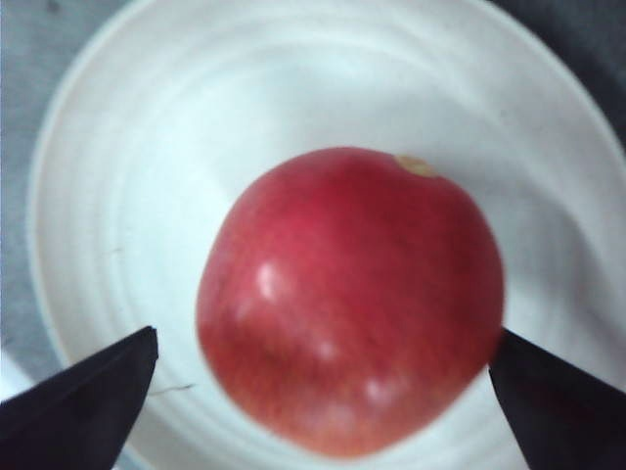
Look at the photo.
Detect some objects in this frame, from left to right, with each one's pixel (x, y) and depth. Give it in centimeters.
- white bowl: [146, 144]; 16.2 cm
- red pomegranate: [347, 297]; 9.0 cm

